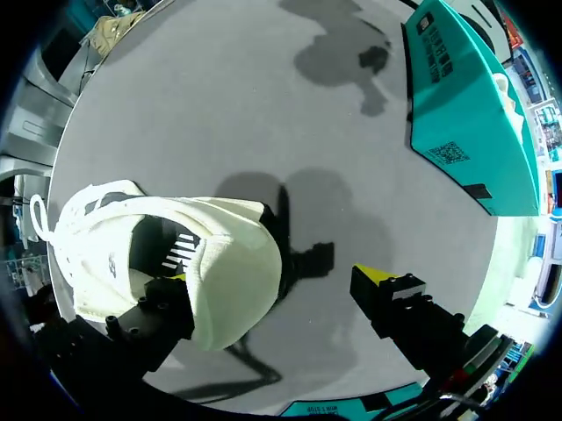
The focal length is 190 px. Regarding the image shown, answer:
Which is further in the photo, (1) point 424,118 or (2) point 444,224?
(2) point 444,224

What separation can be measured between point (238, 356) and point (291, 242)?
159 millimetres

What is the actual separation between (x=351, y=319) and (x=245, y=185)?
0.186 meters

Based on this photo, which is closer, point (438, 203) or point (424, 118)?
point (424, 118)

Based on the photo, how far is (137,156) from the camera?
0.163 meters

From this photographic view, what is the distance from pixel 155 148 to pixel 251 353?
259 mm

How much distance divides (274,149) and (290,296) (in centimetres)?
14.4

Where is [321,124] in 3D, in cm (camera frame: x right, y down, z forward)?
(3.8, -8.0, 17.8)

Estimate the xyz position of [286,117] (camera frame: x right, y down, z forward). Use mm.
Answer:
(1, -86, 176)

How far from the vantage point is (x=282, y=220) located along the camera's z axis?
171mm

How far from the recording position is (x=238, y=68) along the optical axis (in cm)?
17.5

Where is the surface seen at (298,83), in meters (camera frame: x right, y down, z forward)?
(0.014, -0.133, 0.179)

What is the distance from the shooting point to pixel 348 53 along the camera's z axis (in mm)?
186

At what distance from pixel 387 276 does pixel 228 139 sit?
174 mm

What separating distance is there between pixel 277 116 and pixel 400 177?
15.2 centimetres

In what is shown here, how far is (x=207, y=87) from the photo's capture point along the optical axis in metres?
0.171

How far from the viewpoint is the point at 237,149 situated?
17.1 cm

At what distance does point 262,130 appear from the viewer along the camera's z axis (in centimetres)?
17.4

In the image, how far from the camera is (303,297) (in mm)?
169

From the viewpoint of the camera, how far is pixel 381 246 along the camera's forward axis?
0.177 metres
